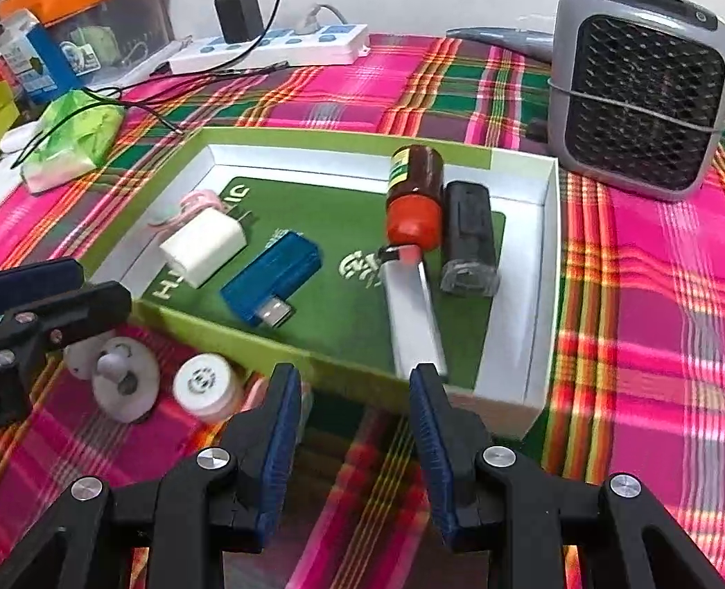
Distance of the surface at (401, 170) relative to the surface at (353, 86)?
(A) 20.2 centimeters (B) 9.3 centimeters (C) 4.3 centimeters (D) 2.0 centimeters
A
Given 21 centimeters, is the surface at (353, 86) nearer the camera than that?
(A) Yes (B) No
B
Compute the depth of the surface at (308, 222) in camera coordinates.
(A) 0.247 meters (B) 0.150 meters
A
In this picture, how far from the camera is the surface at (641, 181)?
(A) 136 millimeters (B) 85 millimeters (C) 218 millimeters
C
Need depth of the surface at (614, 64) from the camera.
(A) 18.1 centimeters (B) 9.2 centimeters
A
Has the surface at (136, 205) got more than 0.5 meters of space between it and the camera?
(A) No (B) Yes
A
